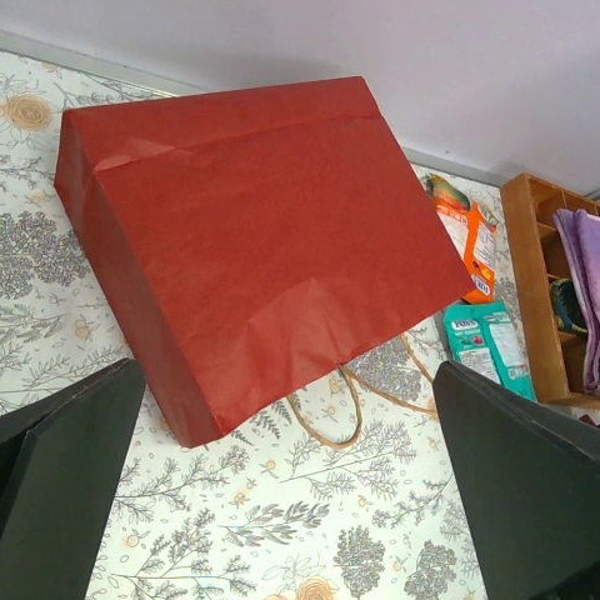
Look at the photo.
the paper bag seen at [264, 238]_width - 32.6 cm.
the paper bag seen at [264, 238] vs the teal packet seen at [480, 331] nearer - The paper bag.
